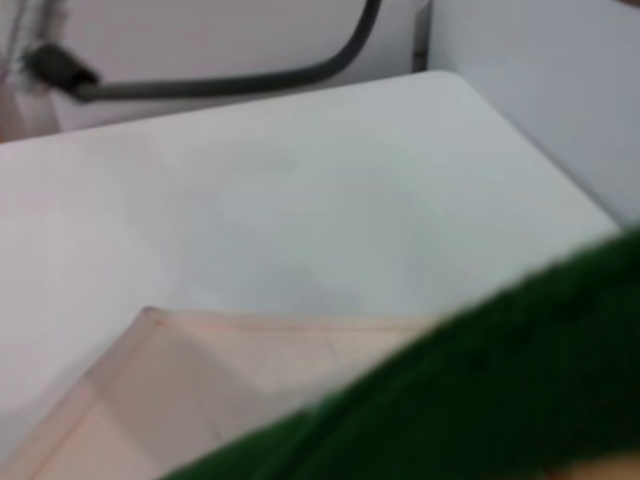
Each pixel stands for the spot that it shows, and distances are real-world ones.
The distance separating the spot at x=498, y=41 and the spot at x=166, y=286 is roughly 39.0 cm.
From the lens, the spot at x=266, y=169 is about 53.5 cm away.
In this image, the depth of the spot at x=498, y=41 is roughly 60.6 cm.
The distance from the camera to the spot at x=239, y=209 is 49.5 cm.
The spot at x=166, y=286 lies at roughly 43.4 cm from the camera.
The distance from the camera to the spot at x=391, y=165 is 52.9 cm.
